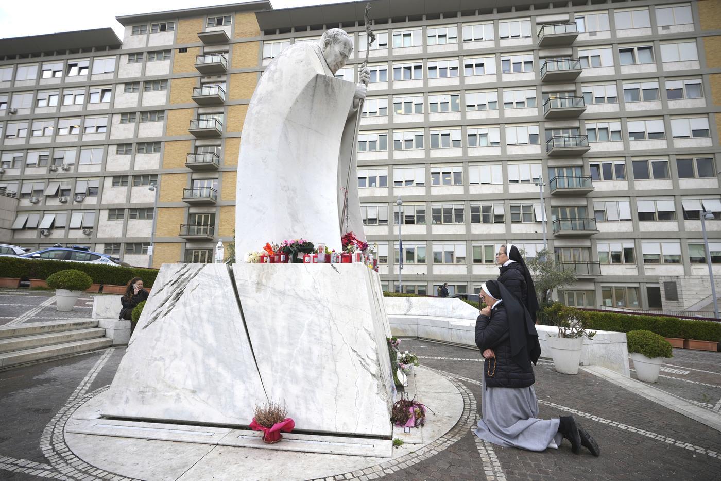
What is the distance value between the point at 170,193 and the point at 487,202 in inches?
1135

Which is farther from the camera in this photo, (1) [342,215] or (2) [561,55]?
(2) [561,55]

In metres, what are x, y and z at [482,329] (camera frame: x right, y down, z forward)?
(1.47, 1.06, 4.20)

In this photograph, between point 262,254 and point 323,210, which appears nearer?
point 262,254

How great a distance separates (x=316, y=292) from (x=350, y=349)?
81 centimetres

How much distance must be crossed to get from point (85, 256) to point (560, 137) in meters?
35.8

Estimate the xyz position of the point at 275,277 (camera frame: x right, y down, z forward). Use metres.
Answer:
(-1.10, 0.48, 4.54)

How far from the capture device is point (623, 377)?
23.8ft

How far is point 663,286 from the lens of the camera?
26.9 m

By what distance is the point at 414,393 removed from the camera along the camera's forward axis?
18.9ft

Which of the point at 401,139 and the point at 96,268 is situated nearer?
the point at 96,268

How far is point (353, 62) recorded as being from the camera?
32.8m

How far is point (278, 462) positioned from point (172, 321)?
91.6 inches

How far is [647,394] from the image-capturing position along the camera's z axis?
6.10m

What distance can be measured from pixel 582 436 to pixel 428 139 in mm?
29717

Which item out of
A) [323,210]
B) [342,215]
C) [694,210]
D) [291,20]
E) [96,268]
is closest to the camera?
[323,210]

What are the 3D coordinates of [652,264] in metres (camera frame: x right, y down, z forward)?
(22.72, 1.84, 27.22)

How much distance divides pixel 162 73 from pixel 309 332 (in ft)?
130

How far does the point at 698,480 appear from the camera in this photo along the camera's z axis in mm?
3230

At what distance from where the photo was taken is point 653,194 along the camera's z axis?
28.0 m

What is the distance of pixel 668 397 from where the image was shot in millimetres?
5988

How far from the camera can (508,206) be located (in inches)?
1154

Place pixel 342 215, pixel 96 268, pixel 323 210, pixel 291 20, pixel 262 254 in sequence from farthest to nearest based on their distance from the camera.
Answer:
pixel 291 20 > pixel 96 268 > pixel 342 215 > pixel 323 210 > pixel 262 254
